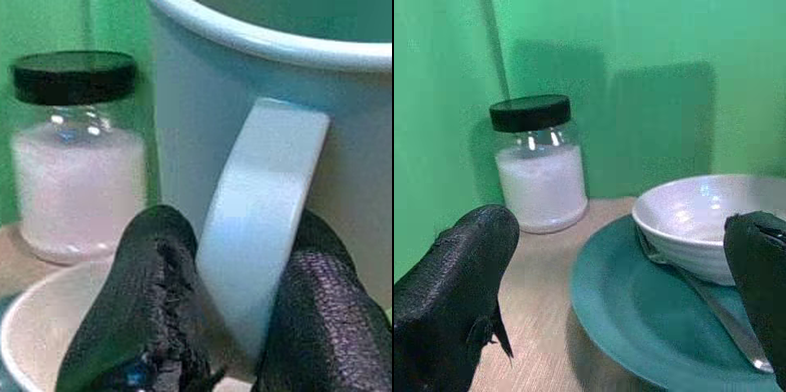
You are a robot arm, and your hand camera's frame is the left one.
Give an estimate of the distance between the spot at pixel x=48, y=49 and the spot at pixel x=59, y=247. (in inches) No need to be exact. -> 7 in.
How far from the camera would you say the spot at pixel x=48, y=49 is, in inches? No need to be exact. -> 19 in.
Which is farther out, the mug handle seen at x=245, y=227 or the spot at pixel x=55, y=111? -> The spot at pixel x=55, y=111.
